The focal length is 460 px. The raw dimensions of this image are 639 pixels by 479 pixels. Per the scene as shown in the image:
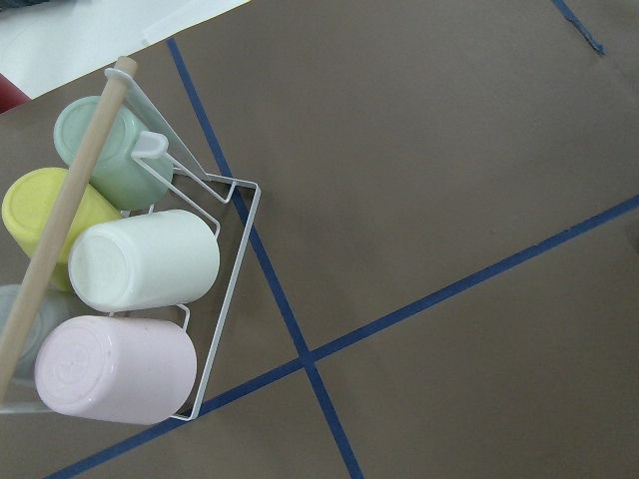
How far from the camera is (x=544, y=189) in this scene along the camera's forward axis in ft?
1.450

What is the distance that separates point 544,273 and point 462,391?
0.130 m

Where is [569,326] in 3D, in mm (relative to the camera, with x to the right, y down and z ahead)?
(217, 74, 404)

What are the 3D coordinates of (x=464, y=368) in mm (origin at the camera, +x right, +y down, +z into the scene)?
(126, 110, 404)

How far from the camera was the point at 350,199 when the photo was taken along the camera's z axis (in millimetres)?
460

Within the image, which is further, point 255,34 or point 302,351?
point 255,34

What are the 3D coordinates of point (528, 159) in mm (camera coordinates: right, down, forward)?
(203, -81, 452)

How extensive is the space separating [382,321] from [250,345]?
0.124m

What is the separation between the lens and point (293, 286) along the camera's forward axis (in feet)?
1.446

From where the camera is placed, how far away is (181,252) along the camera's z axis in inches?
12.76

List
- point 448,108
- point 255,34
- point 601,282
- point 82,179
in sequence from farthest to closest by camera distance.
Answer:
point 255,34
point 448,108
point 601,282
point 82,179

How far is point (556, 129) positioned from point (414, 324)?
0.241 meters

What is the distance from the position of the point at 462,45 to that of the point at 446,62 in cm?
2.7

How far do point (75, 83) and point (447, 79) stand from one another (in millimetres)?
421

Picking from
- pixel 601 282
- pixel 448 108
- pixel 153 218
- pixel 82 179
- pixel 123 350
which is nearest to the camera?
pixel 123 350

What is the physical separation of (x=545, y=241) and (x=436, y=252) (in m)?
0.099

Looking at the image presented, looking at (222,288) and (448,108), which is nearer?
(222,288)

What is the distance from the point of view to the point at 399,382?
0.406 m

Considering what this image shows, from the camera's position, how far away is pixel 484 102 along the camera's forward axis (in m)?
0.475

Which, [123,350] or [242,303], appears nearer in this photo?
[123,350]

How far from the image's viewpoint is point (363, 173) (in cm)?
46.7

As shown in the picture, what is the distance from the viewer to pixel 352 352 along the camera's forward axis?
417 millimetres

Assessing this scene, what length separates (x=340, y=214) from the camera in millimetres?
457
